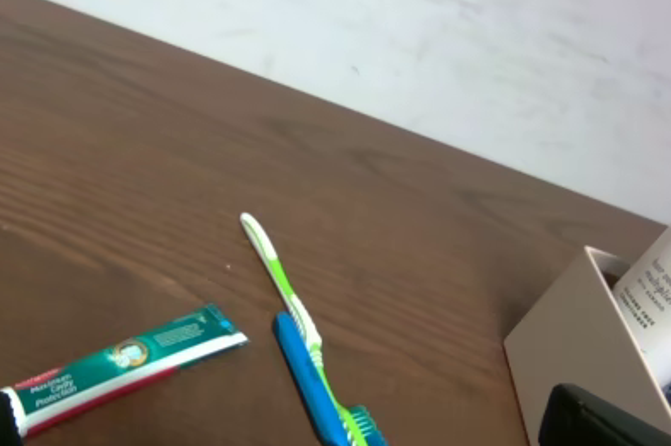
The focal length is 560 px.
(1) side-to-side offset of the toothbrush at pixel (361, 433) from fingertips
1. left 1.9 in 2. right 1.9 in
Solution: 2
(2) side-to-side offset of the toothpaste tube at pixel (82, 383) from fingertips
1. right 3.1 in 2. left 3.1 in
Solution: 2
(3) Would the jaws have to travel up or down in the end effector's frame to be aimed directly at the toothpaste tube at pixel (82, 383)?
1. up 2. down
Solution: 2
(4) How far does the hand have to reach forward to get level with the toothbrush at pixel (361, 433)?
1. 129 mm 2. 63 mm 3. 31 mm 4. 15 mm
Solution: 1
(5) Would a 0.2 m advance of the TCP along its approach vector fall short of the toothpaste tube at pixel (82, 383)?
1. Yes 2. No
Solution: 2
